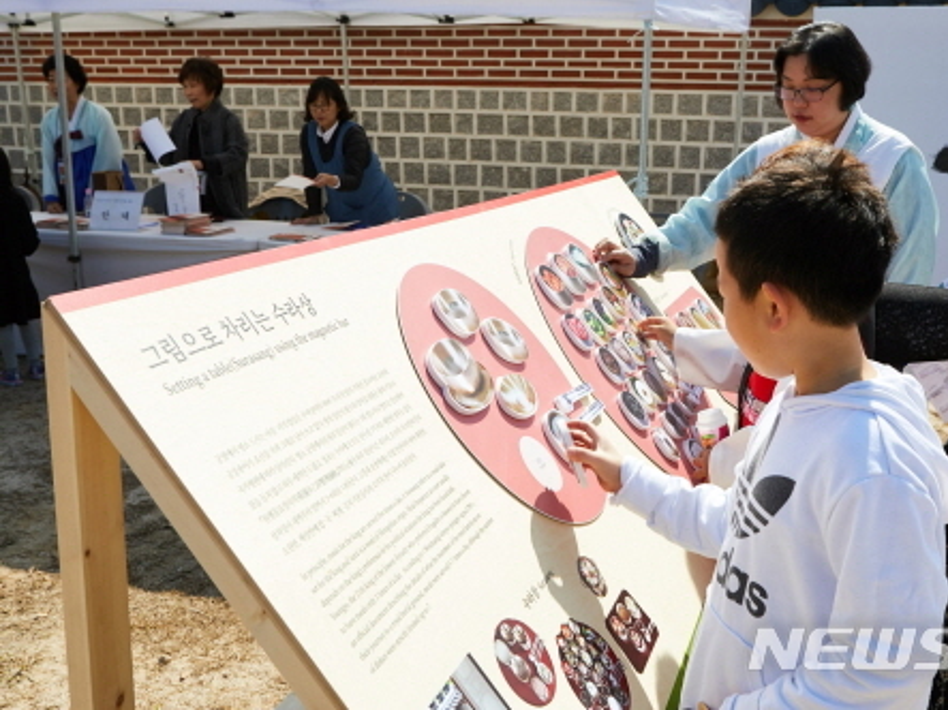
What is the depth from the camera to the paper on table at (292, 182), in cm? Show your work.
Opposite edges: (275, 185), (313, 182)
Physical span parallel to the image plane ≈ 23.2 cm
Apparent span = √((313 − 275)² + (185 − 182)²) = 38 px
Focal length ≈ 1010 px
Depth = focal length × physical span / apparent span = 1010 × 23.2 / 38 = 616.6 cm
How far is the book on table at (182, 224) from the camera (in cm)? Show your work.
Opposite edges: (160, 225), (211, 223)
Physical span parallel to the image plane ≈ 30.8 cm
Apparent span = √((211 − 160)² + (225 − 223)²) = 51 px
Depth = focal length × physical span / apparent span = 1010 × 30.8 / 51 = 610.0 cm
